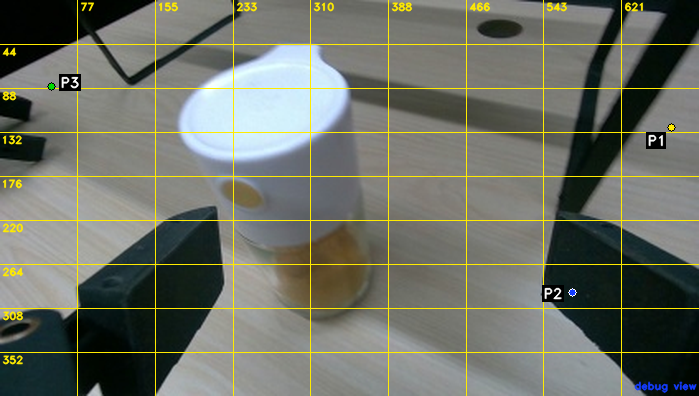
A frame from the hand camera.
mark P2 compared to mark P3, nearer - Mark P2.
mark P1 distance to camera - 29 cm.
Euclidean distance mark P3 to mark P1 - 66 cm.
